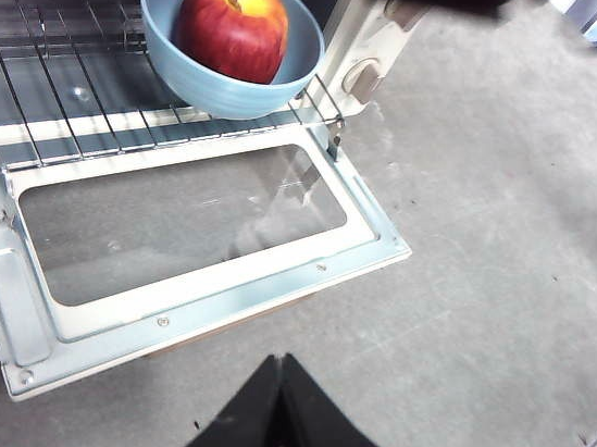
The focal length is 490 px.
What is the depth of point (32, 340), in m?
0.264
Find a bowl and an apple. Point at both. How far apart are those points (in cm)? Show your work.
Bowl: at (227, 98), depth ≈ 31.1 cm
Apple: at (231, 27), depth ≈ 31.3 cm
Difference across the image ≈ 4.5 cm
Depth difference = 31.3 − 31.1 = 0.2 cm
Distance = √(difference across the image² + depth difference²) = √(4.5² + 0.2²) = 4.5 cm
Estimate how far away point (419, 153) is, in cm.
54.8
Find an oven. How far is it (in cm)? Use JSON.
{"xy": [134, 221], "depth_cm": 37.8}
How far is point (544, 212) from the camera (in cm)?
57.2
